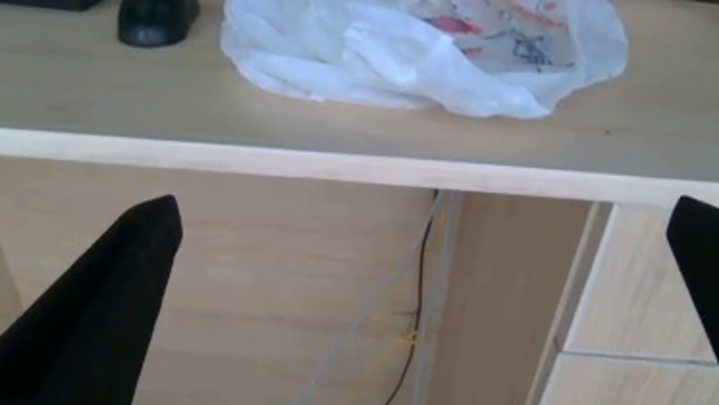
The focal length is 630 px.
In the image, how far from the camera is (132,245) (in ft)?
0.361

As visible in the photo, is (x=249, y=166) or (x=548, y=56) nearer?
(x=249, y=166)

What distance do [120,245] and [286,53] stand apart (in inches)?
13.07

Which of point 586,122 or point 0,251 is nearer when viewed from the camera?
point 586,122

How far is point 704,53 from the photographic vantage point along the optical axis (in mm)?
547

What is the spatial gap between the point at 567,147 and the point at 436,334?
728 mm

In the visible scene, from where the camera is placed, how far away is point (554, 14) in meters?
0.523

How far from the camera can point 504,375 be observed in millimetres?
588

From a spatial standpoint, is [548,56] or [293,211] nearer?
[548,56]

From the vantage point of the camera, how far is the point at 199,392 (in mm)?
1257

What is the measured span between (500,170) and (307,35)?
0.149 meters

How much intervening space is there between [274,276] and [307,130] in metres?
0.704

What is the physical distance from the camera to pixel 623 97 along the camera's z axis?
1.510 ft

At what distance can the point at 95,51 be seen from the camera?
479 mm

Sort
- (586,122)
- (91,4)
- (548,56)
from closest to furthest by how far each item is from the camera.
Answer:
(586,122)
(548,56)
(91,4)

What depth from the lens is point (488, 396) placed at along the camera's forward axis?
25.52 inches

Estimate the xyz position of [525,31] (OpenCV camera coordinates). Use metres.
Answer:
(0.140, -0.142, 0.537)

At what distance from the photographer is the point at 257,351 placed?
3.853ft

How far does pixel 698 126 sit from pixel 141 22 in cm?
40.4

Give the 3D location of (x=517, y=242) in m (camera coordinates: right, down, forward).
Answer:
(0.147, 0.038, 0.580)

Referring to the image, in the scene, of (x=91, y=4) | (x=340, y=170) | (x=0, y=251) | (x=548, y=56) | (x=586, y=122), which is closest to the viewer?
(x=340, y=170)

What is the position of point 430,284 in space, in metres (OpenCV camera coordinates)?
(0.118, 0.135, 1.021)

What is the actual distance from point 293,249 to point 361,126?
65.5cm
